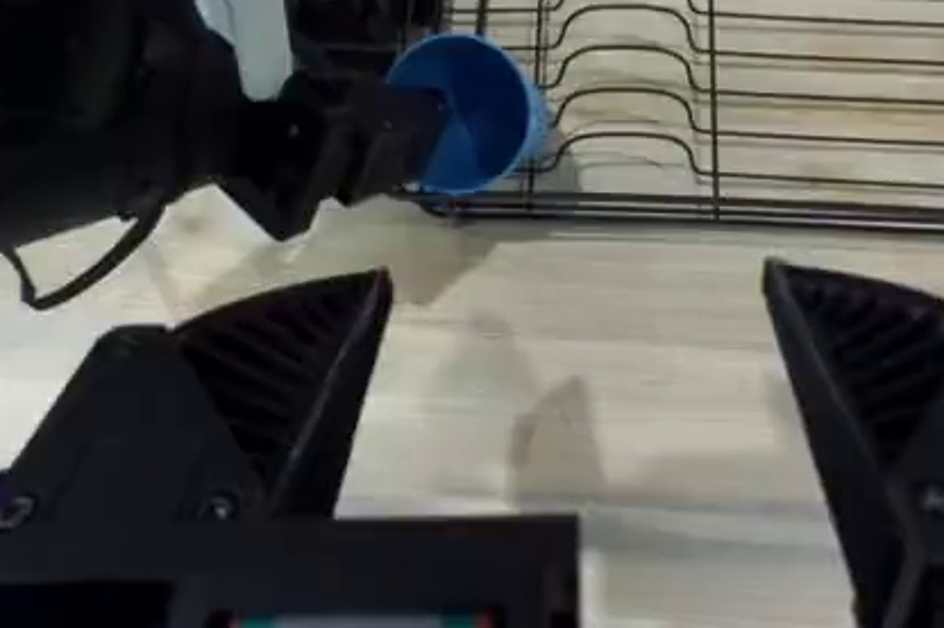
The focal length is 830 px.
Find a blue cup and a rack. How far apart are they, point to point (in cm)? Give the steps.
Blue cup: pixel (457, 64), depth ≈ 41.5 cm
Rack: pixel (779, 12), depth ≈ 53.5 cm
Difference in the image plane ≈ 19.9 cm
Depth difference = 53.5 - 41.5 = 12.0 cm
Distance = √(difference in the image plane² + depth difference²) = √(19.9² + 12.0²) = 23.2 cm
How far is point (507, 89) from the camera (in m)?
0.42
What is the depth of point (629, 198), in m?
0.47
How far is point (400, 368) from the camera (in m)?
0.47
